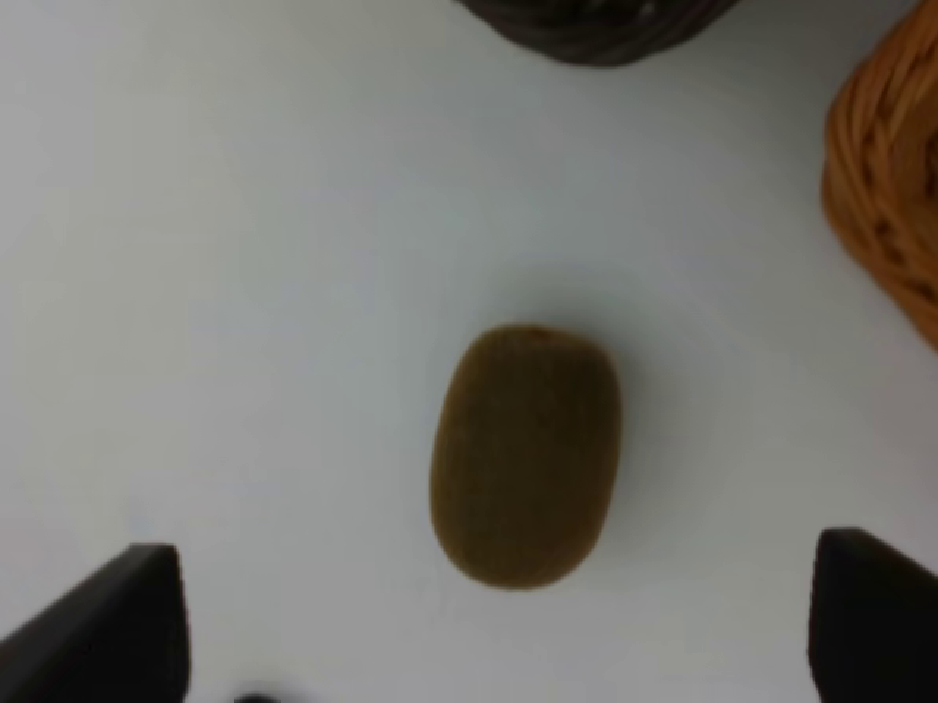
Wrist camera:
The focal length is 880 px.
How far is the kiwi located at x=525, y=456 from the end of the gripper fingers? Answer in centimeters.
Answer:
12.3
